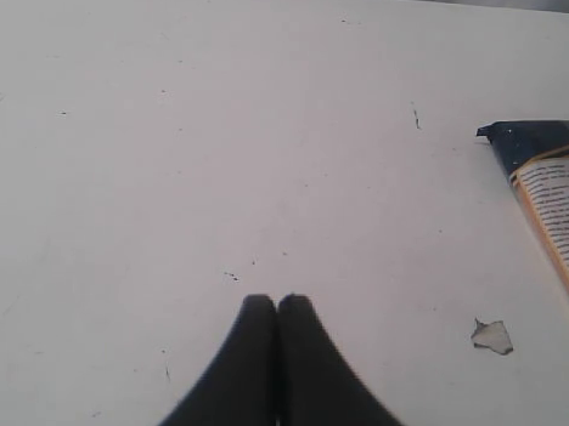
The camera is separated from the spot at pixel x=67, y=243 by 341 millimeters.
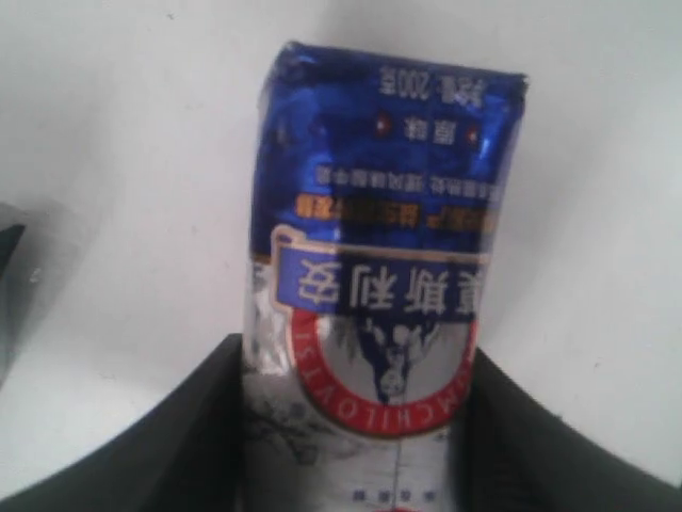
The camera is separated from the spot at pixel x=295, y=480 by 65 millimeters.
